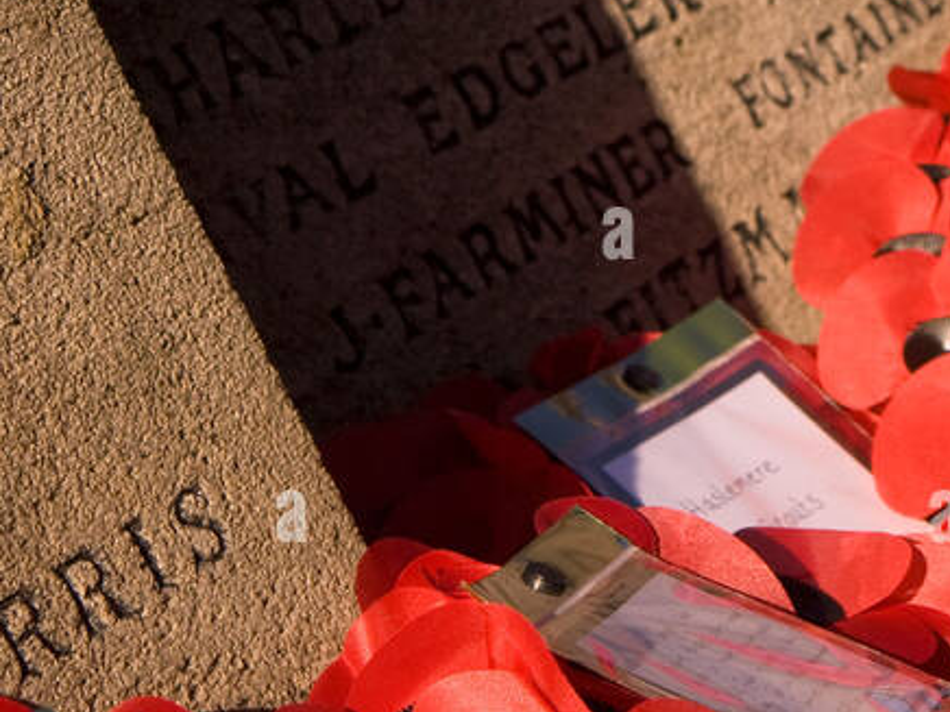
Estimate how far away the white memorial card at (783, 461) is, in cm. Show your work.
Opposite edges: (605, 465), (921, 532)
Real size ≈ 7.1 cm
Apparent size = √((921 − 605)² + (532 − 465)²) = 323 px
Focal length ≈ 3230 px
Distance = focal length × real size ÷ apparent size = 3230 × 7.1 ÷ 323 = 71.0 cm
